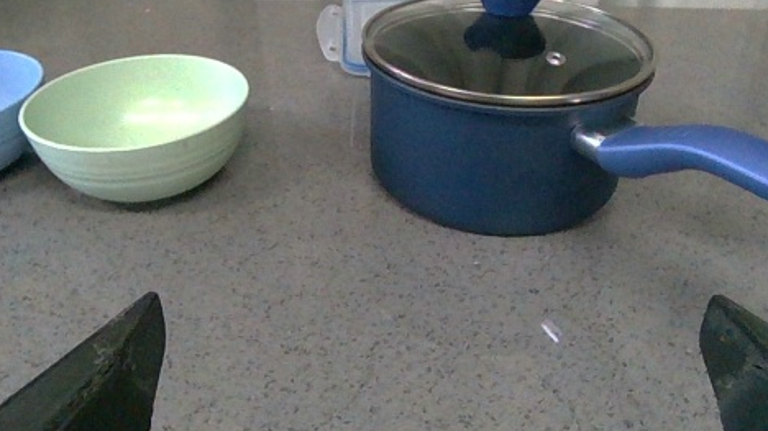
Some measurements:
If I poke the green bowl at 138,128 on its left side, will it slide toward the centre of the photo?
yes
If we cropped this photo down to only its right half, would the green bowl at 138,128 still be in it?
no
